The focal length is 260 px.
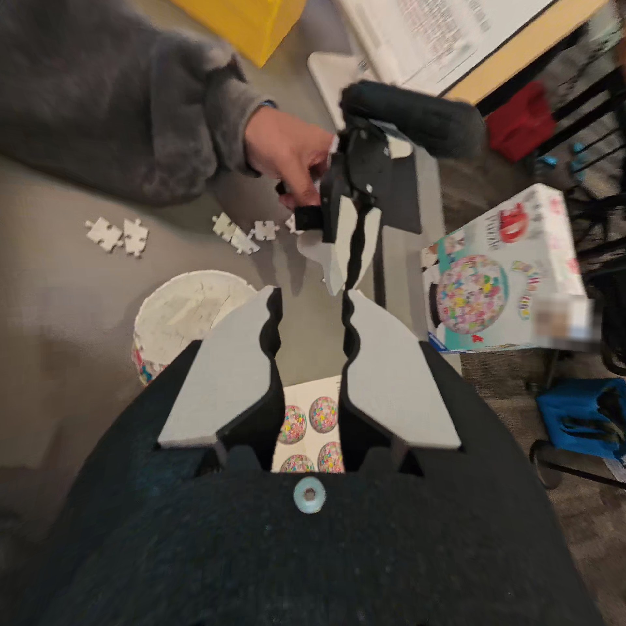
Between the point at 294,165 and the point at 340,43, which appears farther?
the point at 340,43

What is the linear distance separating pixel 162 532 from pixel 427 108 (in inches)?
9.84

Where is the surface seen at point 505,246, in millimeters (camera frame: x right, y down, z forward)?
(257, -89, 350)

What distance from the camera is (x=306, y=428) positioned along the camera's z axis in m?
0.339

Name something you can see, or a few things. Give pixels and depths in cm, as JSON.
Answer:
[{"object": "puzzle box", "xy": [501, 271], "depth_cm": 35.3}]

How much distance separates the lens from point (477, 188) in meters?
1.819

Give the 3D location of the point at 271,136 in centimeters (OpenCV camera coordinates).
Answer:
(-3.9, -16.5, 24.5)

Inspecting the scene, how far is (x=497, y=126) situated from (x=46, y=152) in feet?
8.713

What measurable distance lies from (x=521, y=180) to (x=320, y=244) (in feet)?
8.759

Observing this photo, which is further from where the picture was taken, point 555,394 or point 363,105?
point 555,394

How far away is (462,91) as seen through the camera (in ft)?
1.085

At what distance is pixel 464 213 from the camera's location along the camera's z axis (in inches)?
67.03

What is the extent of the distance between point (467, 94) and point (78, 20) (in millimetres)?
401

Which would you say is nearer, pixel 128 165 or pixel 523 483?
pixel 523 483

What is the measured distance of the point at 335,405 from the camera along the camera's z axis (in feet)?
1.187

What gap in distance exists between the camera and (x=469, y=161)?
1866 mm

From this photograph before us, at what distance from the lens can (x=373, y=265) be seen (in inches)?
17.50

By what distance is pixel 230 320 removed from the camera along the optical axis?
10.1 centimetres
